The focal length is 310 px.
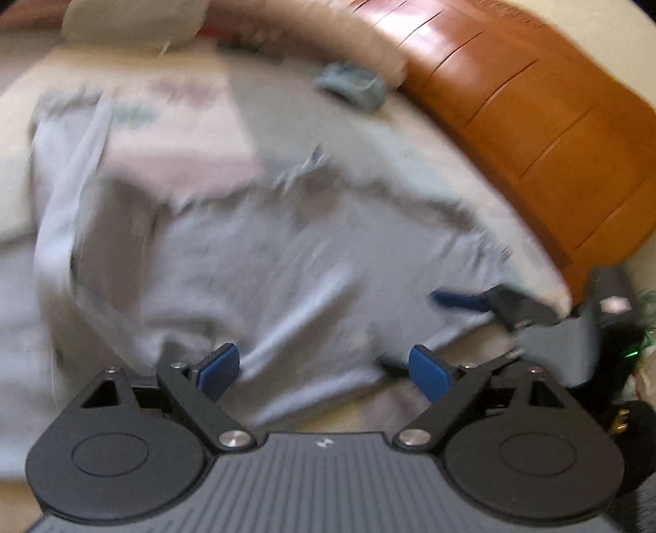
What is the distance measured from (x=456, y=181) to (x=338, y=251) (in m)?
0.473

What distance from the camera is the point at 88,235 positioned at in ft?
0.388

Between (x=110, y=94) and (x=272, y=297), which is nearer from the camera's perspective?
(x=272, y=297)

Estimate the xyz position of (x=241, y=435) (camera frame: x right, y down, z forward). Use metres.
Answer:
(-0.019, 0.035, 0.060)

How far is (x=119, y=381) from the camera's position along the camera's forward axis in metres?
0.076

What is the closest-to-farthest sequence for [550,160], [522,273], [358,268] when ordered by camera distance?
[358,268]
[522,273]
[550,160]

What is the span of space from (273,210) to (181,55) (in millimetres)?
446

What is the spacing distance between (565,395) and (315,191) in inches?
10.01

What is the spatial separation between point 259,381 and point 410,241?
0.747 ft

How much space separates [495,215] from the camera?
57.5 cm

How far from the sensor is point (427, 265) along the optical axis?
0.308 m

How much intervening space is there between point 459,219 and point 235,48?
590mm

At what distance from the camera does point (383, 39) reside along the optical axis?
0.793 meters

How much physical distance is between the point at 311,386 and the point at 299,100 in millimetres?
469

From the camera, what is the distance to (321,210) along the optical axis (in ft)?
0.887

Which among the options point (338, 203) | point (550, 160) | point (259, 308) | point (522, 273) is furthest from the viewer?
point (550, 160)

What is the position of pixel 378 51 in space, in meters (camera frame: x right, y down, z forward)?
(0.173, -0.728, 0.779)

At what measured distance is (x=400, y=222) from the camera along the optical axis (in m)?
0.332

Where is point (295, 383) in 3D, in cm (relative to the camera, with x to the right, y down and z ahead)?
(-1.6, 5.9, 16.4)

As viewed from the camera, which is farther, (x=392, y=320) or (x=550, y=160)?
(x=550, y=160)

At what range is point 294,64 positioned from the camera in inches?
25.36

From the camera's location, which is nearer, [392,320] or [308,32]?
[392,320]

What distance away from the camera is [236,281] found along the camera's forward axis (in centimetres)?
18.3
